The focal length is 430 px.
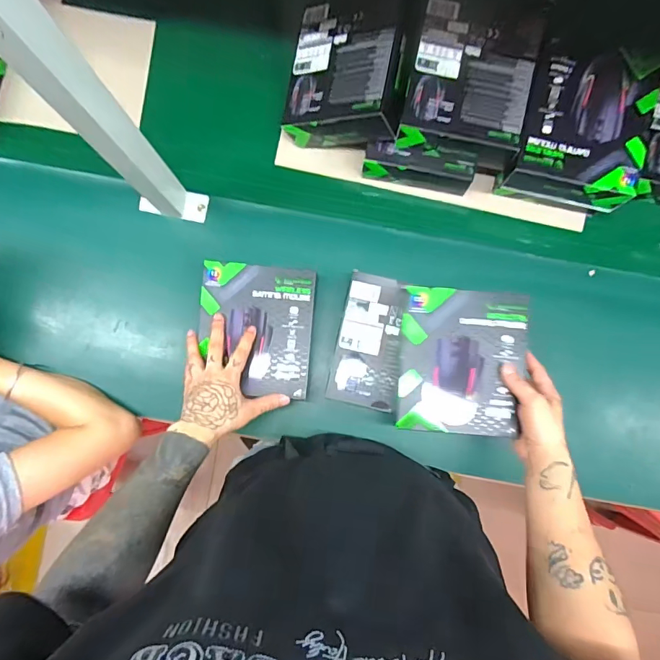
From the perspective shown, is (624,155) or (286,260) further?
(286,260)

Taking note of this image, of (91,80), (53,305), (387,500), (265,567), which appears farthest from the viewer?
(53,305)

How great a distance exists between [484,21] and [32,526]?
994mm

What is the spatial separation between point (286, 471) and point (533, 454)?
297 mm

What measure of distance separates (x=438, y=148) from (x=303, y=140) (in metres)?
0.196

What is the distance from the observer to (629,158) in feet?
1.871

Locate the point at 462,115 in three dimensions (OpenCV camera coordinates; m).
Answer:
(0.168, -0.264, 0.585)

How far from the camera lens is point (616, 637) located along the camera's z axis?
0.348 metres

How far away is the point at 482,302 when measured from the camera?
547mm

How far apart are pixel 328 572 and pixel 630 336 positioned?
62.9cm

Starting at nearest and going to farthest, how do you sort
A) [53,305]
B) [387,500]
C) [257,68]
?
[387,500] < [53,305] < [257,68]

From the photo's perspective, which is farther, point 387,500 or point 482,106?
point 482,106

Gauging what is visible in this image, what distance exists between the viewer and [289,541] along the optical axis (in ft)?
0.983

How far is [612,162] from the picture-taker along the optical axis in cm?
56.9

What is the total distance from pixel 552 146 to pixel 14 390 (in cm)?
78.6

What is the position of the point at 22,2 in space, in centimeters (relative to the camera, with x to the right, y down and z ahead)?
(-22.0, -23.0, 34.9)

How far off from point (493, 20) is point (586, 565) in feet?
2.121

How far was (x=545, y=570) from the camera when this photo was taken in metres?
0.411

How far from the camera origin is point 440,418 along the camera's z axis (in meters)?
0.534

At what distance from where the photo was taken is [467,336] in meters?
0.547

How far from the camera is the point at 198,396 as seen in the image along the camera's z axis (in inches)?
21.29

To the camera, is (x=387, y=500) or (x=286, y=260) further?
(x=286, y=260)

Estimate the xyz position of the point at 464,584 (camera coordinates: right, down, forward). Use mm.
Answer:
(94, 179, 281)
